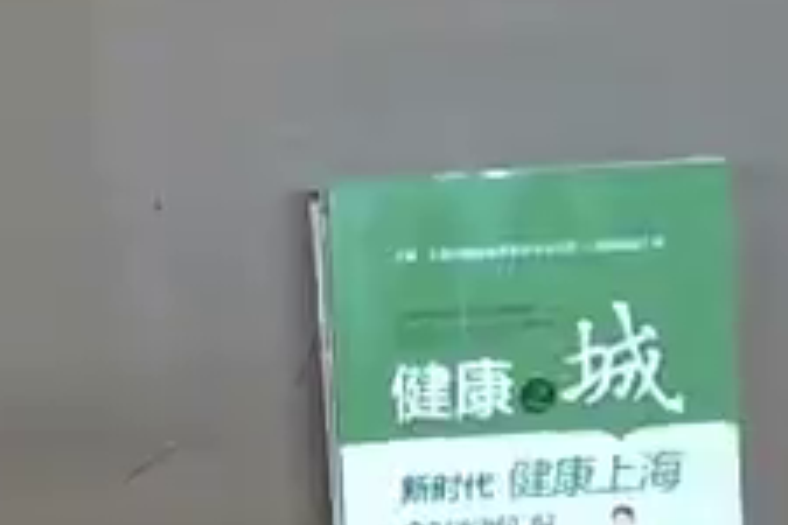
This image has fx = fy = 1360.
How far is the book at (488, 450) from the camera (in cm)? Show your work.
Real size: about 17.7 cm
Edges: (330, 457), (740, 439)
Size in pixels = sqrt((740 - 330)^2 + (457 - 439)^2) = 410 px
Depth = focal length * real size / size in pixels = 1360 * 17.7 / 410 = 58.7 cm
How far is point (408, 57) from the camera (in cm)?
62.2
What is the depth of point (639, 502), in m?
0.584
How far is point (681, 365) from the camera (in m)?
0.583
